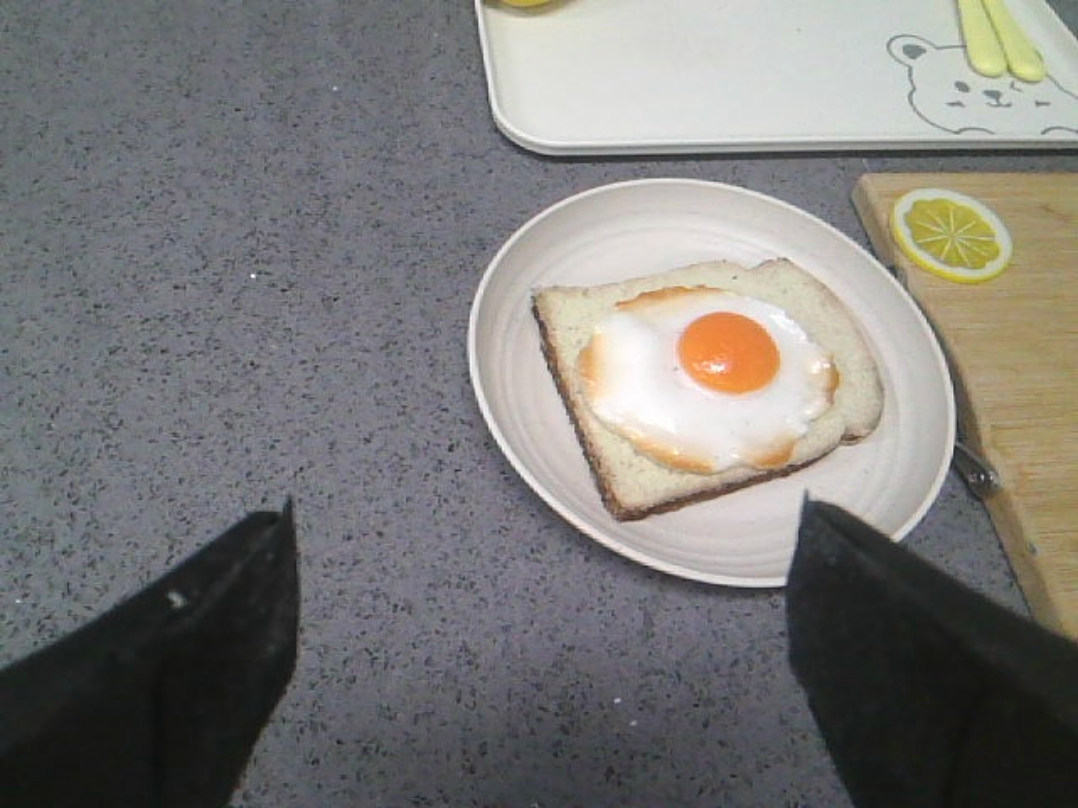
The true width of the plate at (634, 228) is 19.7 centimeters.
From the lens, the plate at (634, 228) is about 39.5 centimeters away.
